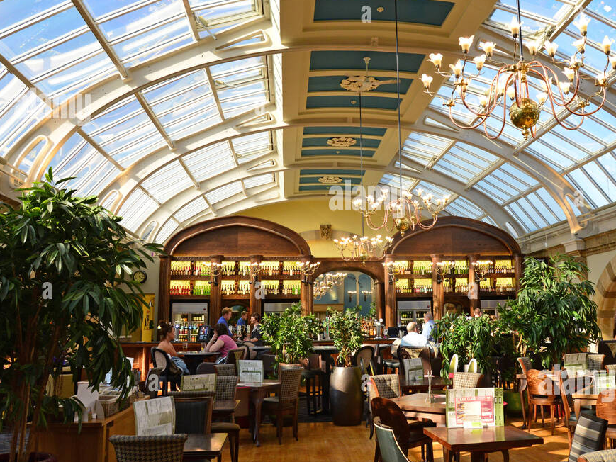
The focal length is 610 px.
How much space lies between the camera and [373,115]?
1349 cm

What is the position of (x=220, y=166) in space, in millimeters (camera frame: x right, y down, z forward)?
(-2396, -1806, 17229)

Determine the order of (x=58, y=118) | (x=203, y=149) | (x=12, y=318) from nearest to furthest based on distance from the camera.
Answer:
1. (x=12, y=318)
2. (x=58, y=118)
3. (x=203, y=149)

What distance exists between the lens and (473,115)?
1301 cm

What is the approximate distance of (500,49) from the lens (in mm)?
9603

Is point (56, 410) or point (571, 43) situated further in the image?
point (571, 43)

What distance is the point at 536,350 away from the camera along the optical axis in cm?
860

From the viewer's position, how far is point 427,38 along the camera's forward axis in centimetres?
955

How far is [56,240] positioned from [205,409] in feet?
7.12

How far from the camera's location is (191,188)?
18.3m

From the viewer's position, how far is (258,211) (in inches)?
836

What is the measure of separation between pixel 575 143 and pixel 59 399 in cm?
1206

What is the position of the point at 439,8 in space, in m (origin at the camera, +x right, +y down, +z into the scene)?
(1.94, -3.27, 8.78)

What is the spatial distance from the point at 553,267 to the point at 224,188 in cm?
1213

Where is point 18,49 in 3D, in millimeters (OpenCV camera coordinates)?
(-3883, -2452, 8616)

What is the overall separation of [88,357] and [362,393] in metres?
5.71

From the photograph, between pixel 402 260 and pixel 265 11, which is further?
pixel 402 260

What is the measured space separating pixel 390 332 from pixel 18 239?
443 inches

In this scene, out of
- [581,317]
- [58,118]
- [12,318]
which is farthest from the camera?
[58,118]

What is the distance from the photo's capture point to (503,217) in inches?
741

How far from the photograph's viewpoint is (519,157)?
14538 mm

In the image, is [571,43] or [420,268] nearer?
[571,43]

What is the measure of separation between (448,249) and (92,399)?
13752mm
